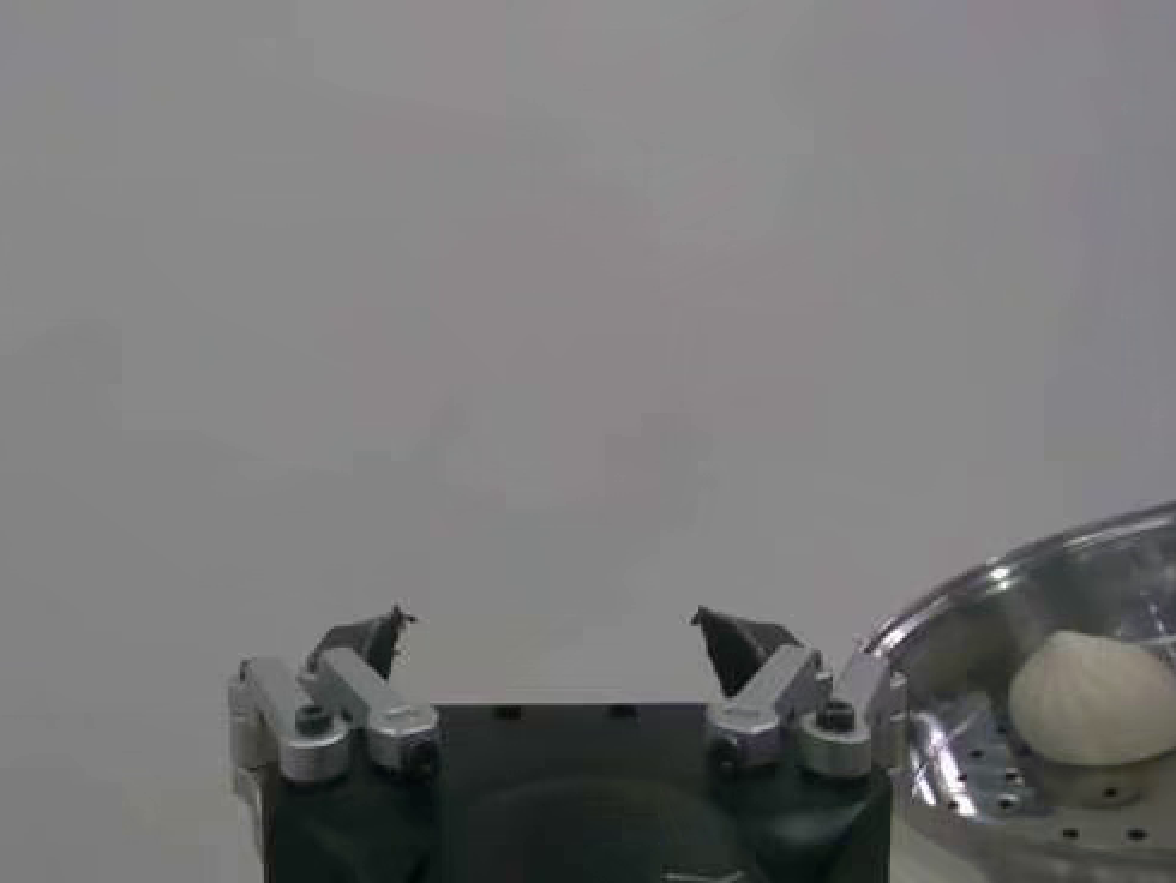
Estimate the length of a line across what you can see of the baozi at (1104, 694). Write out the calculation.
Real span: about 6.4 cm
Endpoints: (1094, 766), (1112, 638)
Span in pixels = sqrt((1112 - 1094)^2 + (766 - 638)^2) = 129 px
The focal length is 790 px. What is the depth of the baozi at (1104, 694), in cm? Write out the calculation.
Depth = focal length * real span / span in pixels = 790 * 6.4 / 129 = 39.2 cm
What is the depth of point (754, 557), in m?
0.577
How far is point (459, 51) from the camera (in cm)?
55.3
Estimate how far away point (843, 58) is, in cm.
57.6
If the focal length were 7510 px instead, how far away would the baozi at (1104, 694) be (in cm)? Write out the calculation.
Depth = focal length * real span / span in pixels = 7510 * 6.4 / 129 = 372.6 cm
